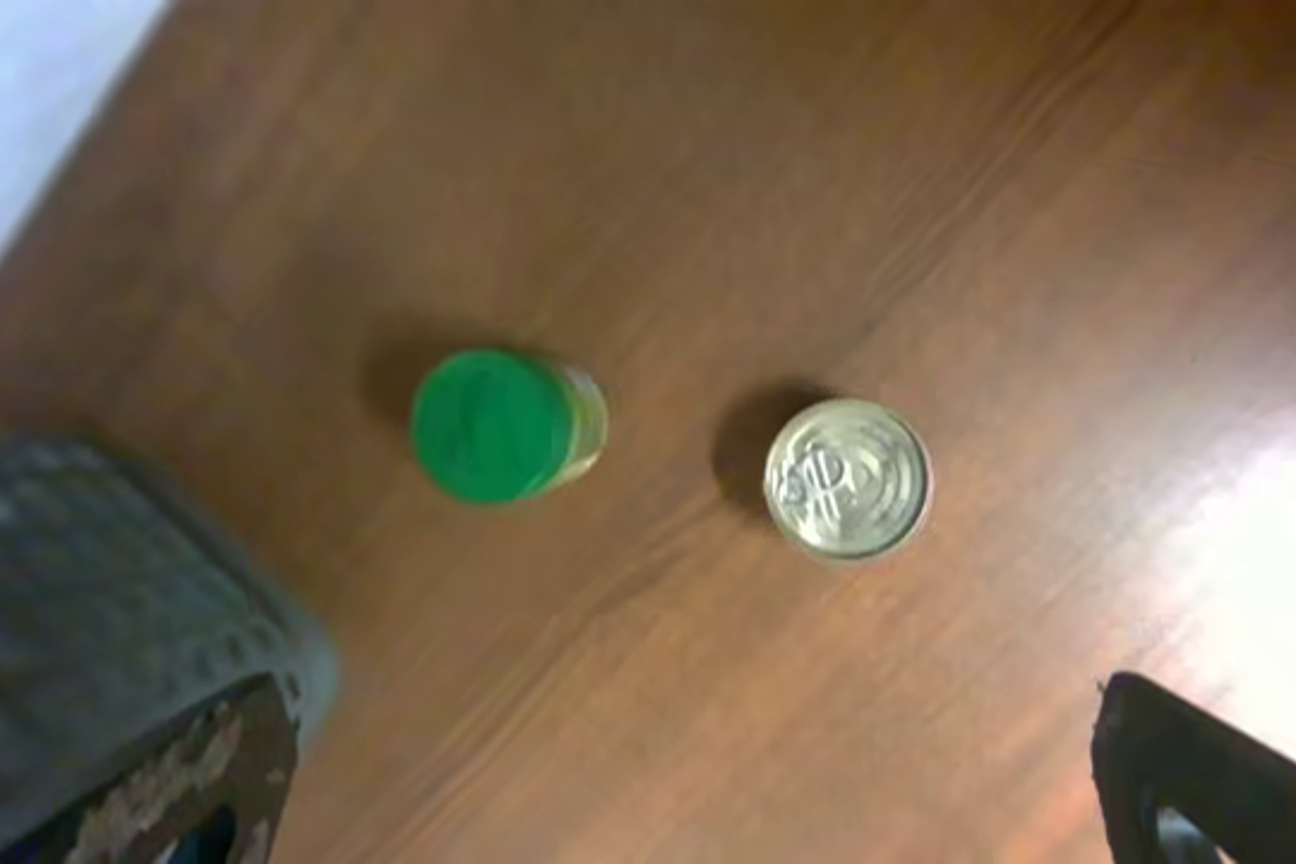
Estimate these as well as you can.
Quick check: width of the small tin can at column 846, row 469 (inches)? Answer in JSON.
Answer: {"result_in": 2.9}
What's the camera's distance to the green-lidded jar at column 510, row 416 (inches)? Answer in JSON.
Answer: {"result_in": 12.9}
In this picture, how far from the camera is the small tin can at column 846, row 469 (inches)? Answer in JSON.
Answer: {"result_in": 14.2}
